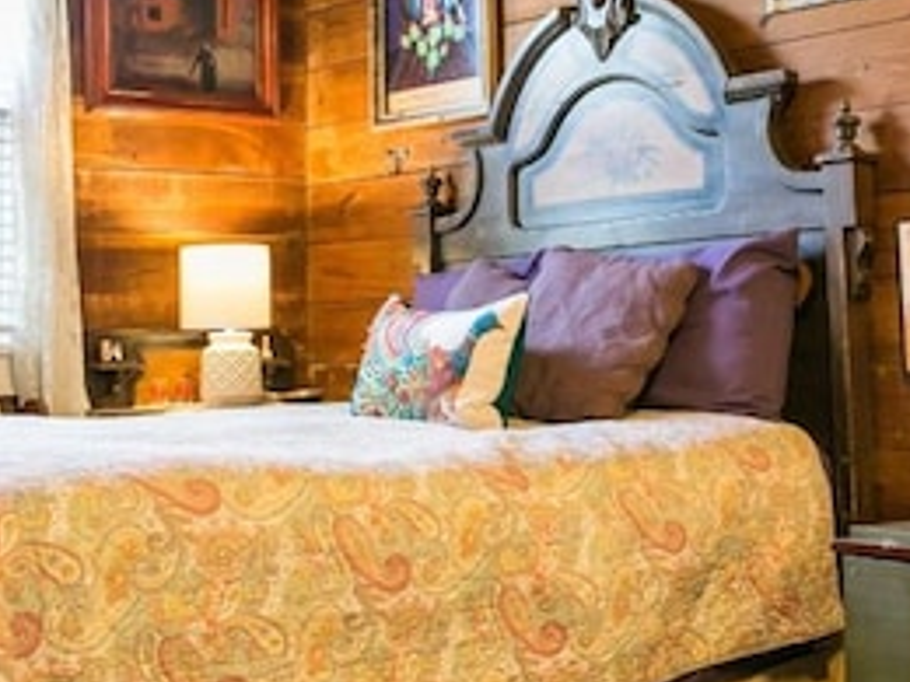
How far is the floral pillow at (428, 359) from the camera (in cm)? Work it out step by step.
Edge pixels: (360, 357), (515, 357)
Actual span ≈ 30.8 cm
Span in pixels = 515 - 360 = 155 px
Focal length ≈ 1550 px
Depth = focal length × actual span / span in pixels = 1550 × 30.8 / 155 = 308.0 cm
